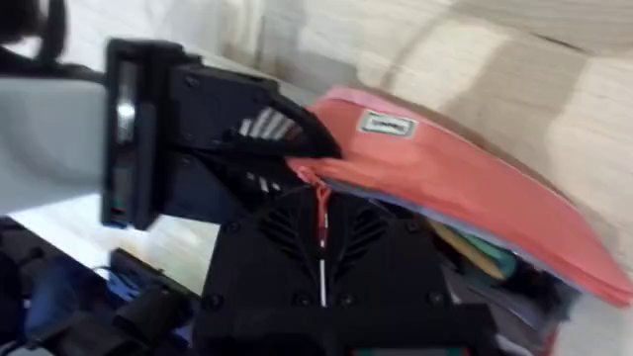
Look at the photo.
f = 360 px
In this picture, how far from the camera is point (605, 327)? 0.273 m
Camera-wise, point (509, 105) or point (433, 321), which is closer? point (433, 321)
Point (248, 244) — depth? 0.139 m
